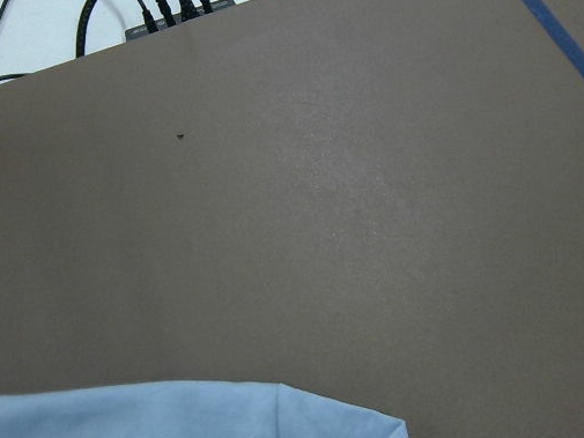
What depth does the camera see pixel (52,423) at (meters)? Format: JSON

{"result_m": 0.225}

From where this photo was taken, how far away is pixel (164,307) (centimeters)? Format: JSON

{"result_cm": 24.5}

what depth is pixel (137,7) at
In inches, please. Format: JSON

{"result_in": 19.0}

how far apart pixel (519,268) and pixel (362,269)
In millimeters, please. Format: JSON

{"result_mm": 71}

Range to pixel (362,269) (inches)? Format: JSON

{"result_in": 9.6}

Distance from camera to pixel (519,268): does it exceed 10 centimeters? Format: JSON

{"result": true}

